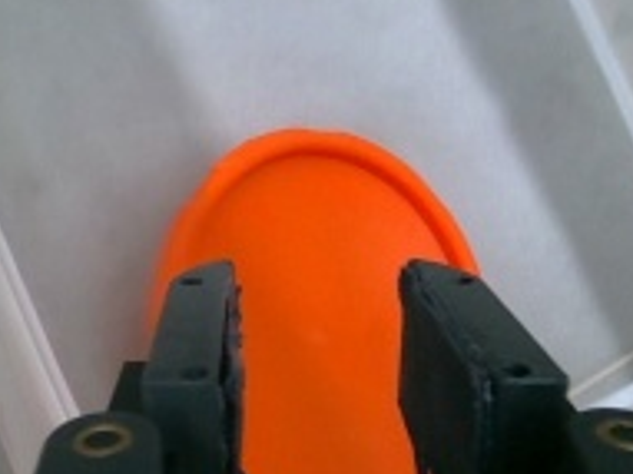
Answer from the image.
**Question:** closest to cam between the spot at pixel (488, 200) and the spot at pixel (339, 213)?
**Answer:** spot at pixel (339, 213)

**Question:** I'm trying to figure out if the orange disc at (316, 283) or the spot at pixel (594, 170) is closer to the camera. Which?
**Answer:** orange disc at (316, 283)

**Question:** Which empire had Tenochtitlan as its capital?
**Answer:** The Aztec Empire

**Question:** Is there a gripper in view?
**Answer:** Yes, there is.

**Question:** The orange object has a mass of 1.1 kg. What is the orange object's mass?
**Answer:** 1.1 kg

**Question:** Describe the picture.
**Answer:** Two dark gripper fingers are positioned over a bright orange, rounded object with a raised rim, lying on a pale grey surface.

